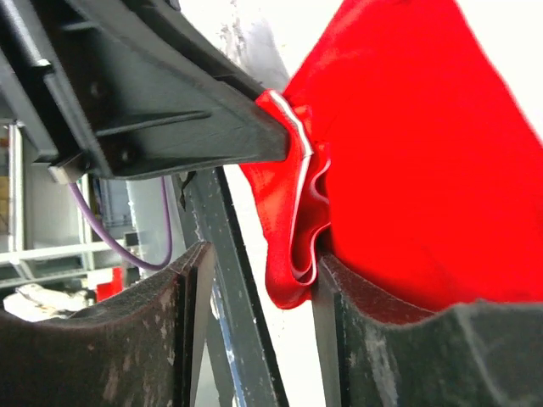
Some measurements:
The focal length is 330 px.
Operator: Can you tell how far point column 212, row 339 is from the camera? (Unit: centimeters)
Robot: Around 31.4 cm.
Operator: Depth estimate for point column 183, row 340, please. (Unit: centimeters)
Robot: Depth: 9.8 cm.
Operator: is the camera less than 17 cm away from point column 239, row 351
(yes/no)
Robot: No.
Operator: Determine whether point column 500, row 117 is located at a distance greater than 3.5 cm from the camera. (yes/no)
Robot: Yes.
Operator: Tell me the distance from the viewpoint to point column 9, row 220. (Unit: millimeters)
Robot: That's 2146 mm.
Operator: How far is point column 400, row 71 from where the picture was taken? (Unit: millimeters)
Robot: Looks like 86 mm.
